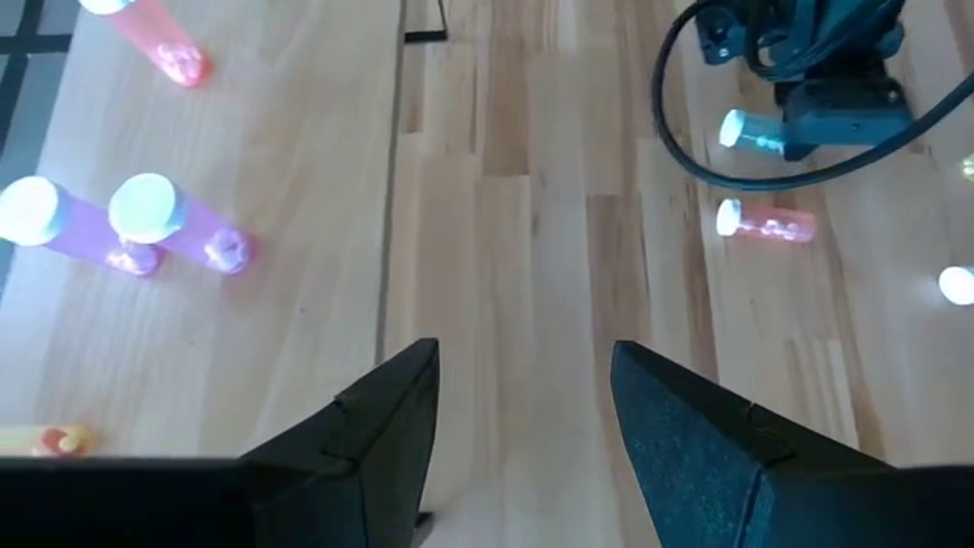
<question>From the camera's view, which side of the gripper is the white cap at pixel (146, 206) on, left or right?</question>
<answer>left</answer>
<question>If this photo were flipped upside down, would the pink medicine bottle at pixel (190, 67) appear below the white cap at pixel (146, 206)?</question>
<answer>yes</answer>
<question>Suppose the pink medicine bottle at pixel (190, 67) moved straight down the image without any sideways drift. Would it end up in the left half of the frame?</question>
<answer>yes</answer>
